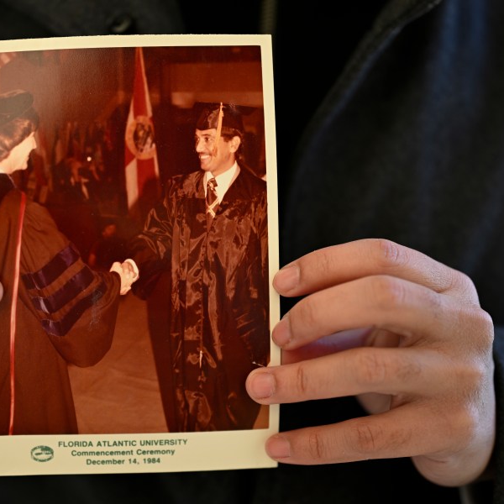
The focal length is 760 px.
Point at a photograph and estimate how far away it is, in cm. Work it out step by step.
Position in the image: (118, 250)
Opposite edges: (118, 469), (122, 39)
Span in the image = √((122 − 118)² + (469 − 39)²) = 430 px
Real span ≈ 17.5 cm
Depth = focal length × real span ÷ span in the image = 760 × 17.5 ÷ 430 = 30.9 cm
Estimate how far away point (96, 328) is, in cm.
31.0
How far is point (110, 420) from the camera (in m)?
0.314
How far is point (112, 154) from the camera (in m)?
0.308
